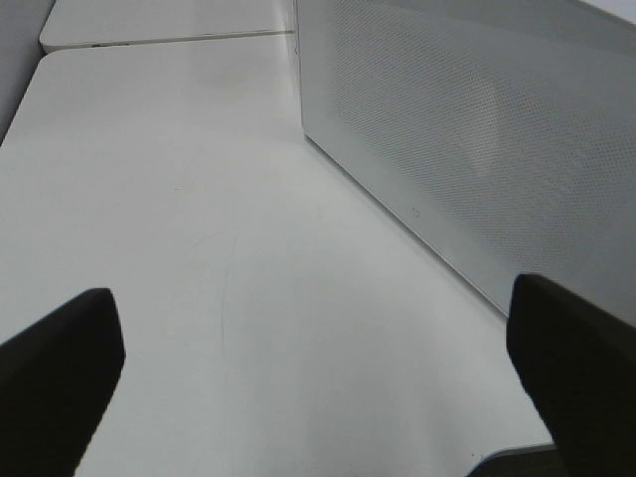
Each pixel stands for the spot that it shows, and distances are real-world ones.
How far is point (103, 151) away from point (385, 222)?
1.079ft

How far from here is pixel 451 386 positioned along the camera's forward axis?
367mm

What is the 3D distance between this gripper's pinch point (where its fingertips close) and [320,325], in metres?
0.289

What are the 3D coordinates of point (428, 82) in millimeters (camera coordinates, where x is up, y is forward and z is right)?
(94, 345, 79)

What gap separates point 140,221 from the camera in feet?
1.601

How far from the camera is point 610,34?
0.227 meters

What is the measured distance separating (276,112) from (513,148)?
0.344m

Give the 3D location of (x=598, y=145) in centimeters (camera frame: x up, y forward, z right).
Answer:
(3.7, 25.8, 14.7)

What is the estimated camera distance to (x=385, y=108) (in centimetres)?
40.2

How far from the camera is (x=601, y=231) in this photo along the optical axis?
280mm

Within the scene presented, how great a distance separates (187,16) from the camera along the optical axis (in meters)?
0.763

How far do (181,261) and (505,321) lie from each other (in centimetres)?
28.6

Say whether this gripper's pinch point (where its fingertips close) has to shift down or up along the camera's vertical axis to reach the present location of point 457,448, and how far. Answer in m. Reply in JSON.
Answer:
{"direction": "down", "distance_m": 0.127}

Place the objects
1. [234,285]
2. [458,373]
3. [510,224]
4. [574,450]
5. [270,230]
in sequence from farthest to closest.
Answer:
[270,230]
[234,285]
[458,373]
[510,224]
[574,450]

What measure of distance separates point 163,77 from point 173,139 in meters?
0.135

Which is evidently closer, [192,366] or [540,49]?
[540,49]

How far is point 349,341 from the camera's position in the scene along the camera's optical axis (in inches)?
15.49

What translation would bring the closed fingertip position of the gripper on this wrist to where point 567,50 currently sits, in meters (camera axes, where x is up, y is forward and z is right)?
(0.115, 0.128, 0.126)

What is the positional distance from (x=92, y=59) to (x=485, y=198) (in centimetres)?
58.8

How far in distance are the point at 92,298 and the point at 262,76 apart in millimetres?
575

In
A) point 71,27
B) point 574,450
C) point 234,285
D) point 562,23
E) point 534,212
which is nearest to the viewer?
point 574,450

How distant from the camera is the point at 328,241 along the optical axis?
461 millimetres

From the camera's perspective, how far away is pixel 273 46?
69.5 centimetres

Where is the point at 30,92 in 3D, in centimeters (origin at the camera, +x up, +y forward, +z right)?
(16.1, 64.3, -37.1)

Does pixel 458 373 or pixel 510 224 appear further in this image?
pixel 458 373

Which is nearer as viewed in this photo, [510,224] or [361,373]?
[510,224]

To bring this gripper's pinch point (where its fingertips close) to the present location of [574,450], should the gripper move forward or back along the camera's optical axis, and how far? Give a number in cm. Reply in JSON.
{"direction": "back", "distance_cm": 2.4}
